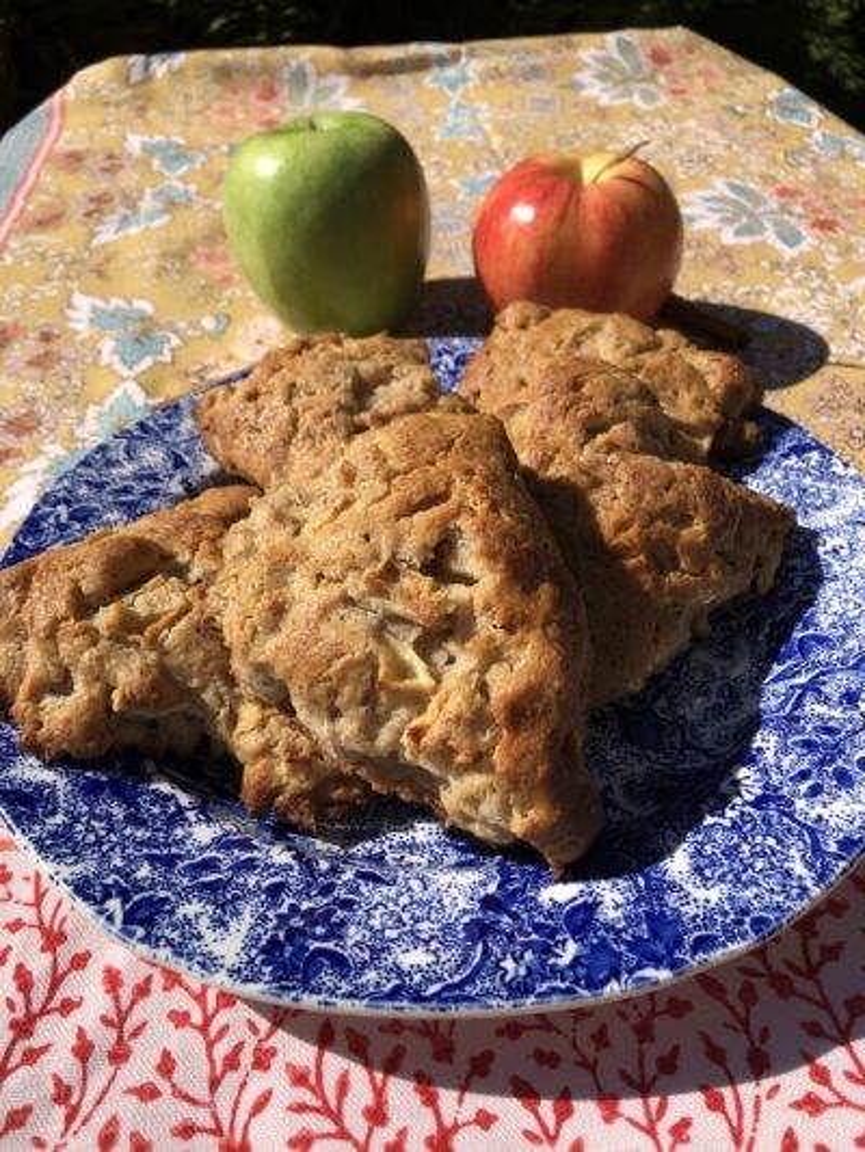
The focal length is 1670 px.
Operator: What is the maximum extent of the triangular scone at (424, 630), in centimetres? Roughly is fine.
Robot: 11 cm
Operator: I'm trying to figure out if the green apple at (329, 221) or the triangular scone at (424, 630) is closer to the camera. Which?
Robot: the triangular scone
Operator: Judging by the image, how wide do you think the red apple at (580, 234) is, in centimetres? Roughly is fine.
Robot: 7 cm
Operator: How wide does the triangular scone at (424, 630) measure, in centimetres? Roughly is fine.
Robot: 8 cm
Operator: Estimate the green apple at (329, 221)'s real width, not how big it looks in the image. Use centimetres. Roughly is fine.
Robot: 8 cm
